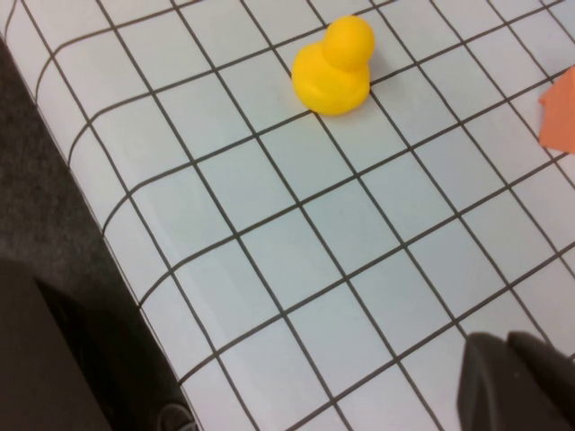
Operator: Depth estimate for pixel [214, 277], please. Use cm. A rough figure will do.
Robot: 27 cm
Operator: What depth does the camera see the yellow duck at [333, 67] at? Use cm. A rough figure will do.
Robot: 31 cm
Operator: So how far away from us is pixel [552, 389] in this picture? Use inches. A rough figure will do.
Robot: 3 in
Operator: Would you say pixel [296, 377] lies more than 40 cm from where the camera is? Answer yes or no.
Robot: no
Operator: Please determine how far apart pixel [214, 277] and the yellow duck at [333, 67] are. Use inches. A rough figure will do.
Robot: 5 in
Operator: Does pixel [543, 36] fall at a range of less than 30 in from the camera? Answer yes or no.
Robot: yes
